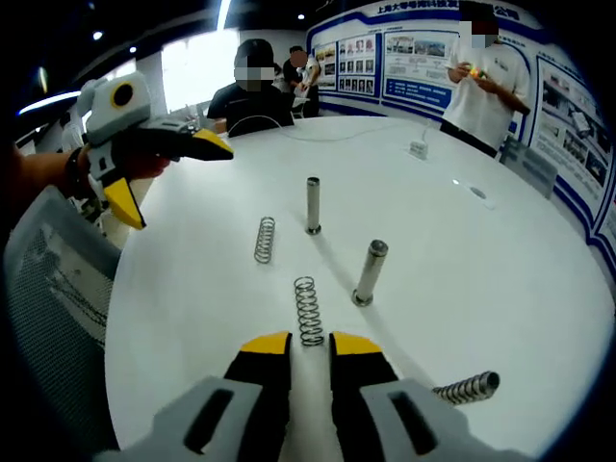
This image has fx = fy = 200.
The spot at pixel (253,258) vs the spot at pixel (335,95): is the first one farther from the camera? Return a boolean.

False

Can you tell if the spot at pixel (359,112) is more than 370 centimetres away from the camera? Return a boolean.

False

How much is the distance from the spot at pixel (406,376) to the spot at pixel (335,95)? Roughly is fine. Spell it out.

Four hundred twenty-four centimetres.

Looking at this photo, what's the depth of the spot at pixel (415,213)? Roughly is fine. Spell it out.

Twenty-four centimetres.

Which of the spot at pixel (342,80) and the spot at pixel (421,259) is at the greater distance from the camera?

The spot at pixel (342,80).

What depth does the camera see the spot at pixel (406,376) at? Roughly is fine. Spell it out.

Ten centimetres.

